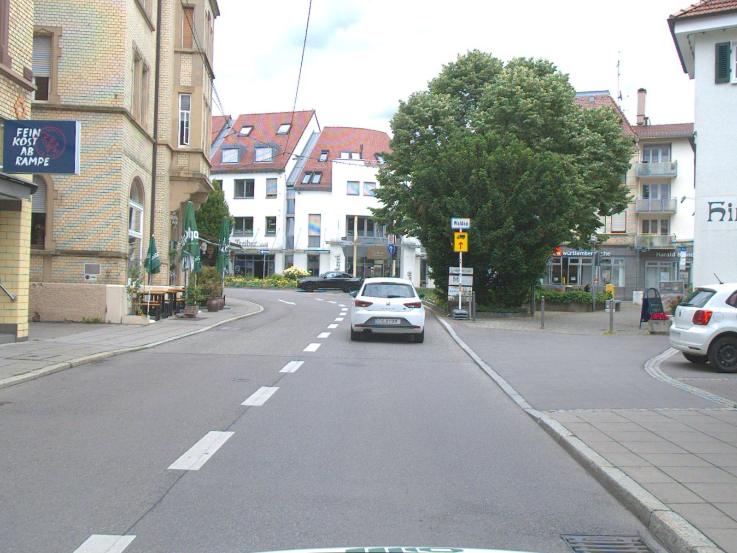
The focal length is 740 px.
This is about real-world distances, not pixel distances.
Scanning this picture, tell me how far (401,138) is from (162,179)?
18.8m

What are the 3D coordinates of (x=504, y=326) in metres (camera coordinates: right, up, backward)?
(3.93, -1.40, -21.58)

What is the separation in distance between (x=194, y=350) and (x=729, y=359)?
32.1 ft

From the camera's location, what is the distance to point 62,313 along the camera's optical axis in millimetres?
20053

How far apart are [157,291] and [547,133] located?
23886 mm

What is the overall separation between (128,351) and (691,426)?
9949mm

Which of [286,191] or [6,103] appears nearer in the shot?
[6,103]

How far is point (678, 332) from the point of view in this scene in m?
13.7

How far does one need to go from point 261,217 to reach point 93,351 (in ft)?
176

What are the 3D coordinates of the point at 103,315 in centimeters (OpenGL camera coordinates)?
(-719, -100, -2020)

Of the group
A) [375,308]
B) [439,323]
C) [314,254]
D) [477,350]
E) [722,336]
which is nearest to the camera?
[722,336]

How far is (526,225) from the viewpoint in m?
25.5

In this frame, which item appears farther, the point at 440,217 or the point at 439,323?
the point at 440,217

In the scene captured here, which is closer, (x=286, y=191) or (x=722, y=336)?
(x=722, y=336)

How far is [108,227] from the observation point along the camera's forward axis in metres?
20.3

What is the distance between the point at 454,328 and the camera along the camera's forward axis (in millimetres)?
20589

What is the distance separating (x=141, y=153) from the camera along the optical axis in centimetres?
2270

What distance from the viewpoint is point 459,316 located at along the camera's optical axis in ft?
78.2

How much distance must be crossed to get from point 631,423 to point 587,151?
34.1 meters

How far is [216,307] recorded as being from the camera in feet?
88.3

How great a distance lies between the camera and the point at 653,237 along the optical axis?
54.6 meters

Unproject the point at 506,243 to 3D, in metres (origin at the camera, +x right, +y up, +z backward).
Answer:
(4.76, 1.08, -25.65)

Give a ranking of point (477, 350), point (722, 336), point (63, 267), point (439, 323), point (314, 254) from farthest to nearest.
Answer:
point (314, 254) → point (439, 323) → point (63, 267) → point (477, 350) → point (722, 336)
